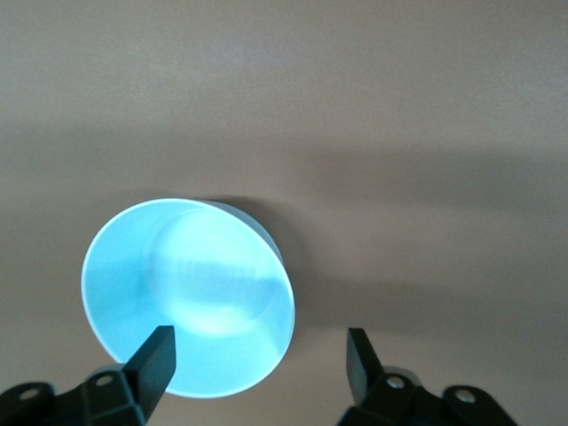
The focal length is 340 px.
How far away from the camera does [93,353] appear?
25.6 cm

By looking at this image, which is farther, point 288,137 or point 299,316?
point 299,316

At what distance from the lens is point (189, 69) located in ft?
0.638

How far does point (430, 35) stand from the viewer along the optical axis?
17.7 centimetres

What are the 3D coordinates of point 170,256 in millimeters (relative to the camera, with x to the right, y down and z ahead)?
(-75, 28, 223)

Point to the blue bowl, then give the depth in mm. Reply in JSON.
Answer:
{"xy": [185, 294], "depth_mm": 229}

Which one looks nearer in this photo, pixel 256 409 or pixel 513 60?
pixel 513 60

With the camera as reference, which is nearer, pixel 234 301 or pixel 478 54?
pixel 478 54

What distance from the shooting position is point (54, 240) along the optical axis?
23.4 cm

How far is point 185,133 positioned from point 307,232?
95 millimetres

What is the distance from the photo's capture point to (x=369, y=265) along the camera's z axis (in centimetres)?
21.4

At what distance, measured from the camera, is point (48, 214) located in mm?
229

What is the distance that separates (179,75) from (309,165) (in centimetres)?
9.0

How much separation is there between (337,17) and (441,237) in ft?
0.449

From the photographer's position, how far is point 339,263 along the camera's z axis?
21.6 centimetres

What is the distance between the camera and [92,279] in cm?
18.8

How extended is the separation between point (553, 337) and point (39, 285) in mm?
347

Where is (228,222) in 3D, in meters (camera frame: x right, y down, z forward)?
(-0.035, 0.005, 0.210)
